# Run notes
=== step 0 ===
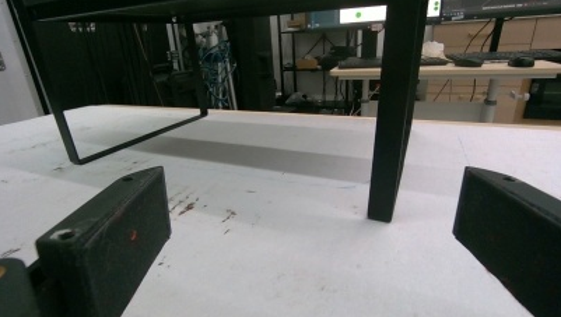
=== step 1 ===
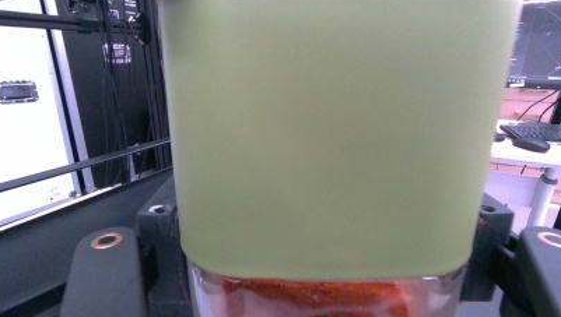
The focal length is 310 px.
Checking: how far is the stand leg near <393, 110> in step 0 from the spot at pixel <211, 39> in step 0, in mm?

2446

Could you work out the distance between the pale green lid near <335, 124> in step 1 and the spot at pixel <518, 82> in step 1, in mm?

1479

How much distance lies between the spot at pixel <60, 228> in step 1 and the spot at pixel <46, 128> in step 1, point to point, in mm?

1743

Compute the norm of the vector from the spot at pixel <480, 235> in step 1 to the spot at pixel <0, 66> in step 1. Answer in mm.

1926

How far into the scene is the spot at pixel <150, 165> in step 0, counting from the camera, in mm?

295

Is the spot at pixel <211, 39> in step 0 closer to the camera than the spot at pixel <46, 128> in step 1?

No

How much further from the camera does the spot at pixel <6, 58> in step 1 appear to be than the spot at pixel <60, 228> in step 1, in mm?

1203

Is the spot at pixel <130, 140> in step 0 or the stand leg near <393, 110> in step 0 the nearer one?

stand leg near <393, 110> in step 0

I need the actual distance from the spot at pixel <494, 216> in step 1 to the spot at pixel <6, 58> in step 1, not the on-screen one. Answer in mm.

1938

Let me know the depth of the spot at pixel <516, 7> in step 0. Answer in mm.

1222

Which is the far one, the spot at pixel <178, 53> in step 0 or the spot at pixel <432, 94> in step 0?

spot at pixel <178, 53> in step 0

